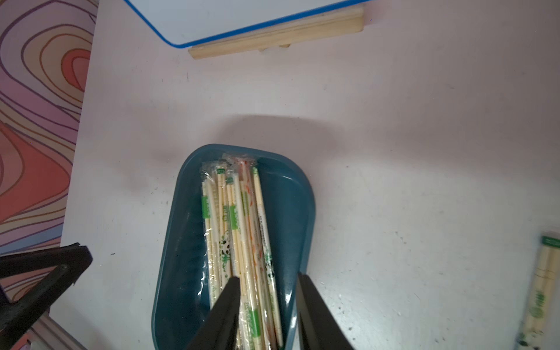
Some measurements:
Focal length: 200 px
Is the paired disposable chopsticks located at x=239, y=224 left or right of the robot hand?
Left, that's it.
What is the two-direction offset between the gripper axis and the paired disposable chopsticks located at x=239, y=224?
Move the gripper 0.041 m left and 0.070 m down.
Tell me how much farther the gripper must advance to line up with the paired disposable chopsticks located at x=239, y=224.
Close to 0.127 m.
